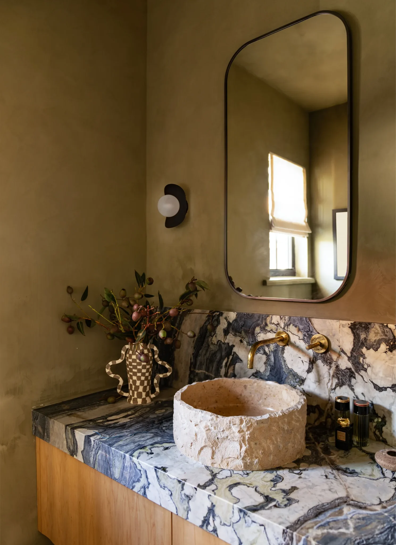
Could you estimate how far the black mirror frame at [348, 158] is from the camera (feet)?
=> The camera is 5.8 ft from the black mirror frame at [348, 158].
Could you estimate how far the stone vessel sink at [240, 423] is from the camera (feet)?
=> The camera is 4.9 ft from the stone vessel sink at [240, 423].
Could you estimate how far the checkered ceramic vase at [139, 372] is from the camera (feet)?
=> The camera is 6.6 ft from the checkered ceramic vase at [139, 372].
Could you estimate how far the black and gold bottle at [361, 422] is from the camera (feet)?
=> The camera is 5.5 ft from the black and gold bottle at [361, 422].
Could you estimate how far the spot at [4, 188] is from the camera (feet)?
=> The camera is 6.2 ft from the spot at [4, 188].
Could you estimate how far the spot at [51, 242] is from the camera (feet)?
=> The camera is 6.7 ft from the spot at [51, 242].
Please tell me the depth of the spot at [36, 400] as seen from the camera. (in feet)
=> The depth is 6.5 ft.
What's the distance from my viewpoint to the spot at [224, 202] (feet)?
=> It's roughly 6.9 ft from the lens.
